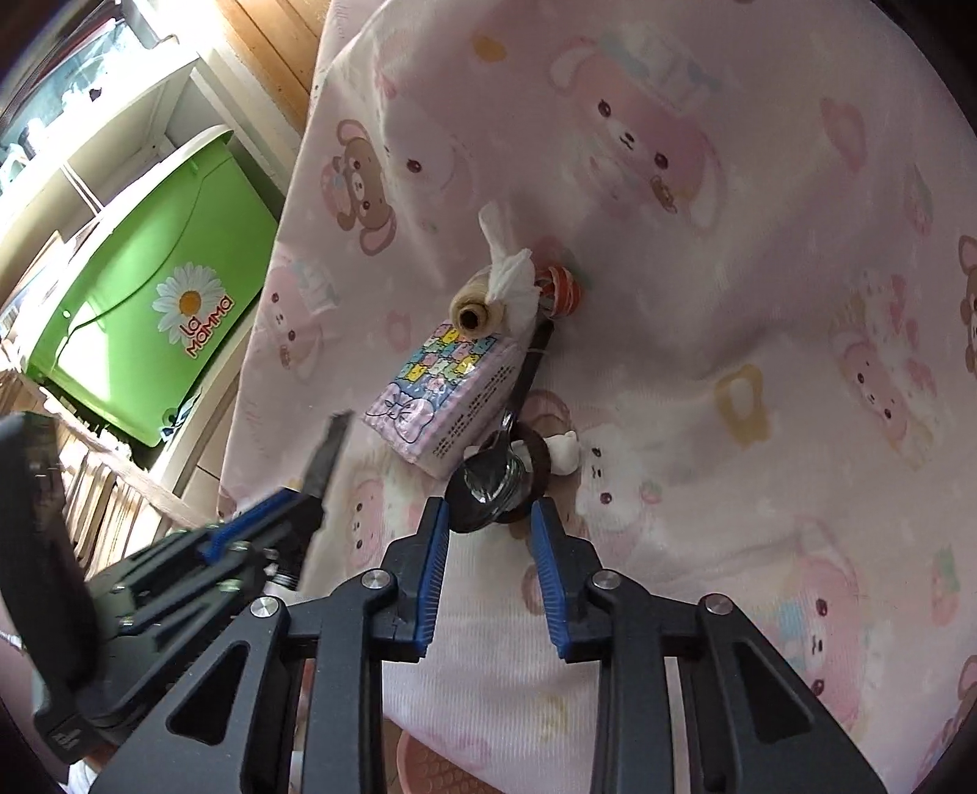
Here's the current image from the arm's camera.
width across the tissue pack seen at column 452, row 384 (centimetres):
7
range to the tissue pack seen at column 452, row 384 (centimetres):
17
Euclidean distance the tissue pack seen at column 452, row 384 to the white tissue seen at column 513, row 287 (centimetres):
5
